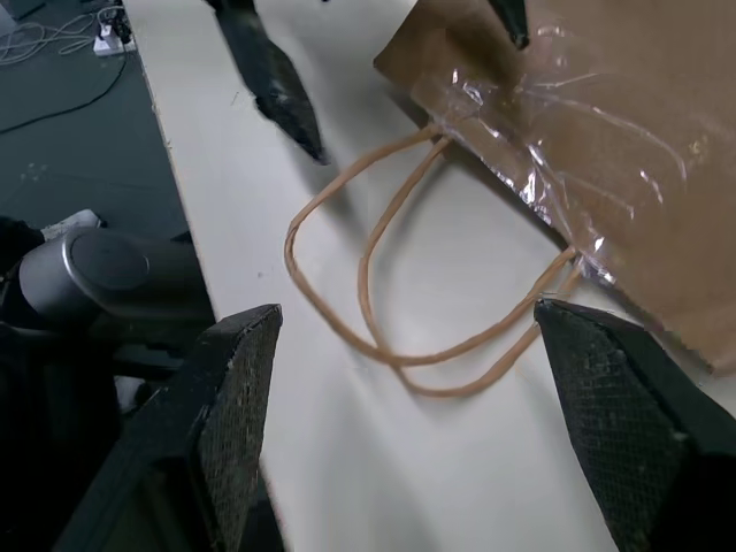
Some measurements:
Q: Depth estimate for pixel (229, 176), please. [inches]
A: 8.5 inches
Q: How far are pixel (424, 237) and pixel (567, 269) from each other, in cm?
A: 5.4 centimeters
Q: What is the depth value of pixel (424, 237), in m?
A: 0.183 meters
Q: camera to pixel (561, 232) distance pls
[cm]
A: 16.6 centimeters
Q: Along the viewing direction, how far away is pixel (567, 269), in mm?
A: 163 millimeters
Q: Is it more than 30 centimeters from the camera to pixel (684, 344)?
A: No
